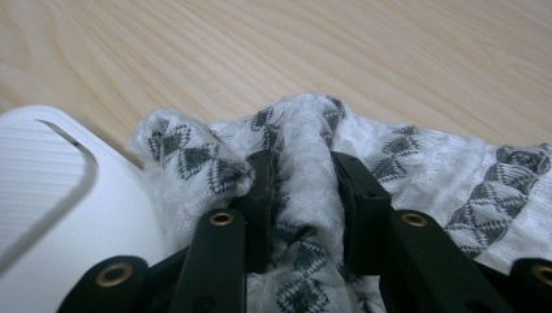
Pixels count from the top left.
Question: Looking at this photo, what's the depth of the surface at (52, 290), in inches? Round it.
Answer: 4 in

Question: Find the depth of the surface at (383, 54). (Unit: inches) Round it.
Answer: 6 in

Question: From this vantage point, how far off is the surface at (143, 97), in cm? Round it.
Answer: 13 cm

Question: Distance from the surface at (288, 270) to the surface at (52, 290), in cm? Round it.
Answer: 8 cm

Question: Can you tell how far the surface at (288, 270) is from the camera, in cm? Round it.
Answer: 7 cm

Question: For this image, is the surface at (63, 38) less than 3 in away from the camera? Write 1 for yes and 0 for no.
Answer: 0

